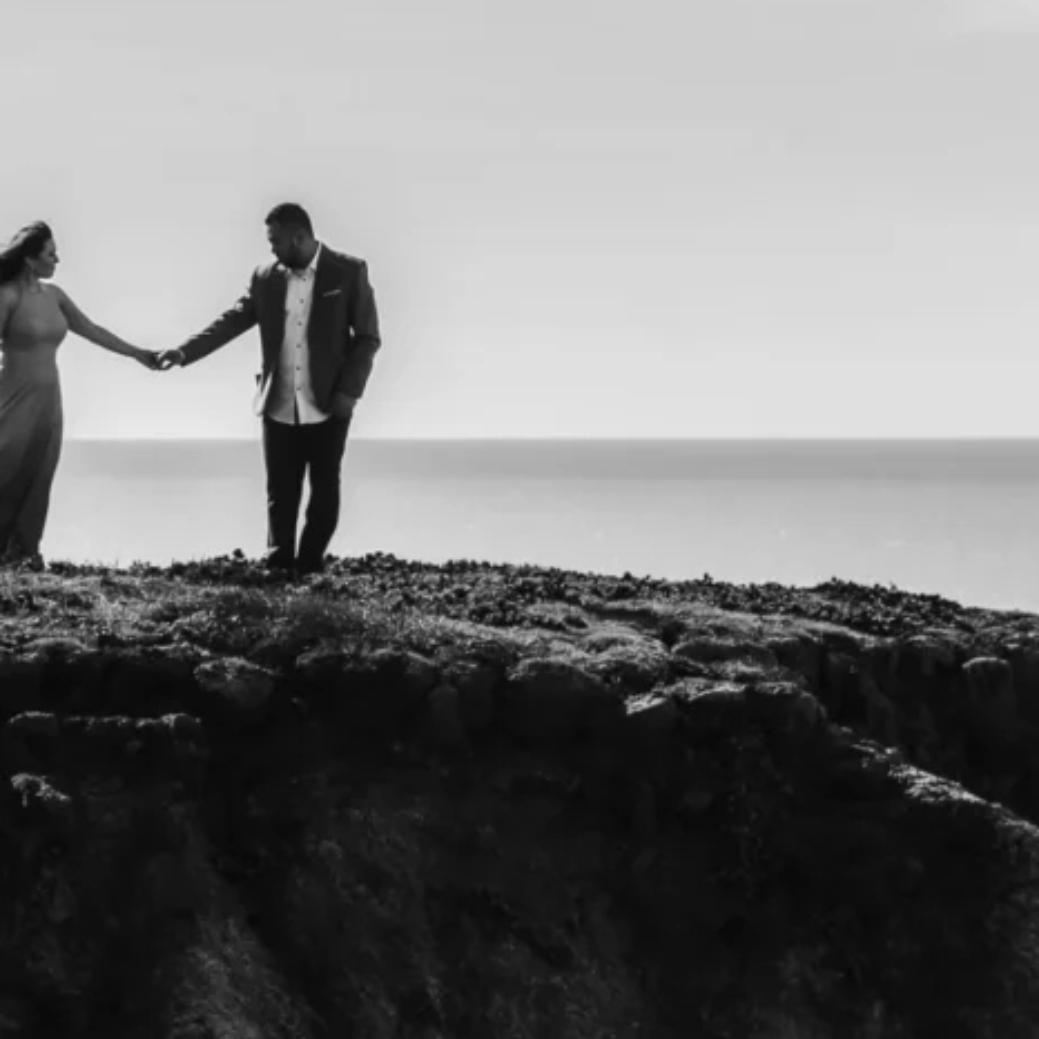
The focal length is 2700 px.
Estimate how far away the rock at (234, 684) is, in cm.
1357.8
